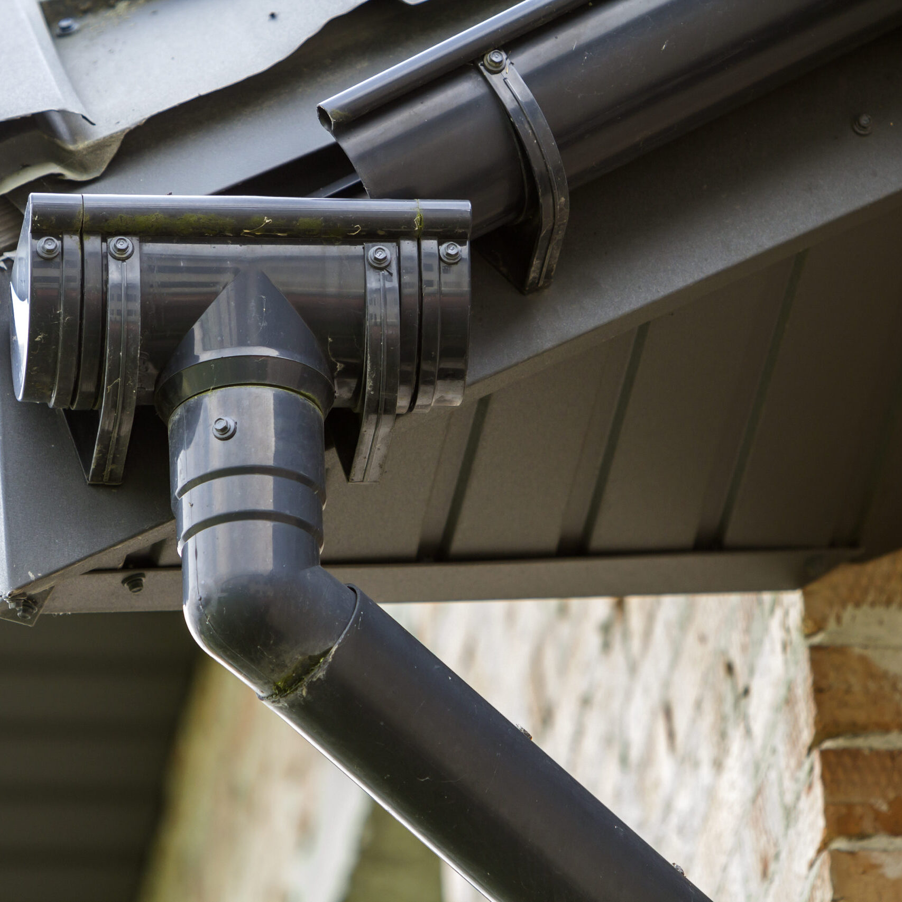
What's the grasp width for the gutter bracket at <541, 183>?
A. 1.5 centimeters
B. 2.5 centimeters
B. 2.5 centimeters
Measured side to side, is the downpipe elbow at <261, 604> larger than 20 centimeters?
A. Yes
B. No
B. No
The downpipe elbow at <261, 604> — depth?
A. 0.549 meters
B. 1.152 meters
B. 1.152 meters
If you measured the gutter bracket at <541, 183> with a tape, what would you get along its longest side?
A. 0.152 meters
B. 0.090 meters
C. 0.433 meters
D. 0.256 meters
A. 0.152 meters
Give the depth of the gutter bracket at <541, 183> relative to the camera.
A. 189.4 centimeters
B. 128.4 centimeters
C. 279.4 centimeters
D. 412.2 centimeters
B. 128.4 centimeters
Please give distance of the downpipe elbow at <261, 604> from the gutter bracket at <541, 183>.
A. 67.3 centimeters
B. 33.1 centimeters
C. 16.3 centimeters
B. 33.1 centimeters
